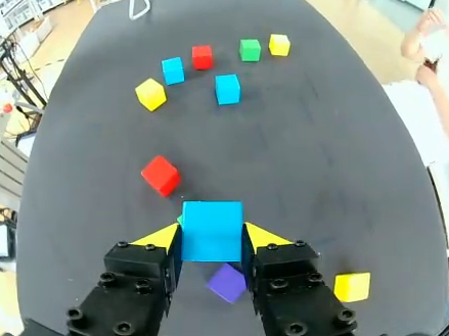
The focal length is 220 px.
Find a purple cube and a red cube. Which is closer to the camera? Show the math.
Purple cube: at (225, 283), depth ≈ 16.7 cm
Red cube: at (160, 176), depth ≈ 22.1 cm
Depths: 16.7 < 22.1
Closer: purple cube
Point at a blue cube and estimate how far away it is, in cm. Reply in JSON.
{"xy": [211, 229], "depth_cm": 9.4}
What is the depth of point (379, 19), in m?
2.245
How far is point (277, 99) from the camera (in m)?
0.315
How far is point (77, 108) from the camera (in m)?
0.314
